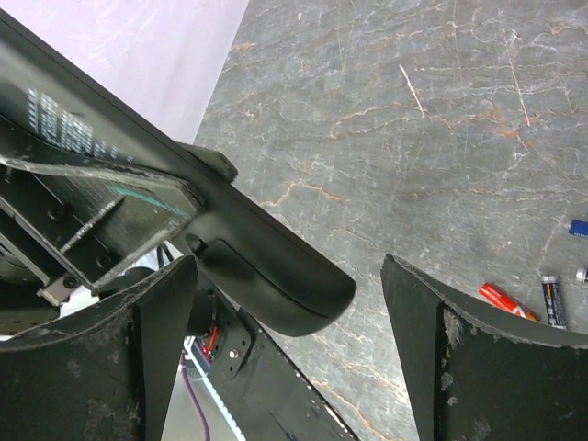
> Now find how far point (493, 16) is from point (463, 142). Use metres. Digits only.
0.112
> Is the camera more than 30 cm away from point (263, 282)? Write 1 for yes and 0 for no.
0
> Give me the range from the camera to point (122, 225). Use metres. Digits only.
0.154
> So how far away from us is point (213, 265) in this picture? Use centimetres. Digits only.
14.6
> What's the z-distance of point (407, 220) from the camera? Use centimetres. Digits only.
33.2
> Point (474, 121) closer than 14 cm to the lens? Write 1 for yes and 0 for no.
0
